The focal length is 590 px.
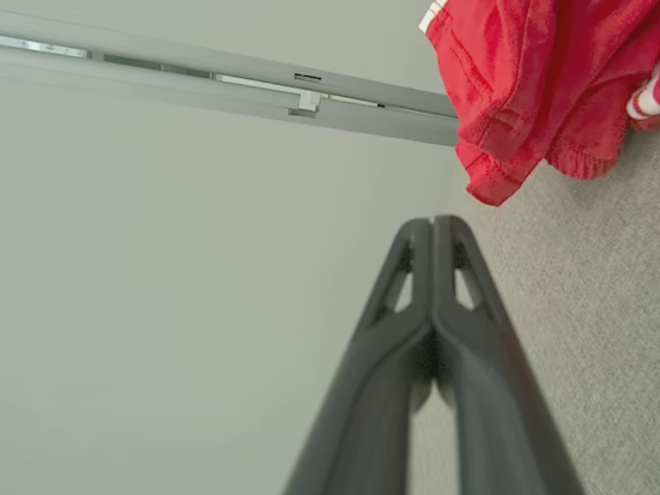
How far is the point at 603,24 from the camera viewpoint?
16.2 cm

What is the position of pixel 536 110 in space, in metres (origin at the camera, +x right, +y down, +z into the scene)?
(0.065, -0.043, 0.180)

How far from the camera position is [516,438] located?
6.3cm

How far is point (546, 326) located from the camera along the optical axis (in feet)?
0.810

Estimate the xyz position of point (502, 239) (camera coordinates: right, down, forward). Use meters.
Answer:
(0.087, -0.004, 0.293)

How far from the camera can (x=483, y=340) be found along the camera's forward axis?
0.074 meters

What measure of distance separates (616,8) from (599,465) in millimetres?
158

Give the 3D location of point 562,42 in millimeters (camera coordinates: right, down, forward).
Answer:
(71, -63, 169)

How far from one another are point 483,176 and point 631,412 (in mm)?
96

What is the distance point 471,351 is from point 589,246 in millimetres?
168

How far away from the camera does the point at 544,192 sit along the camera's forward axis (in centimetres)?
25.4

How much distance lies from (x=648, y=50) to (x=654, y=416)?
117mm

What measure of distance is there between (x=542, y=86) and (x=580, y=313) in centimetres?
9.6

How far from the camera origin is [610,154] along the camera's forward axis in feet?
0.632

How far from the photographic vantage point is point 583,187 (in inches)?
8.78

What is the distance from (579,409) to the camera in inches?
8.77

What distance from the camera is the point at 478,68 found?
219 millimetres
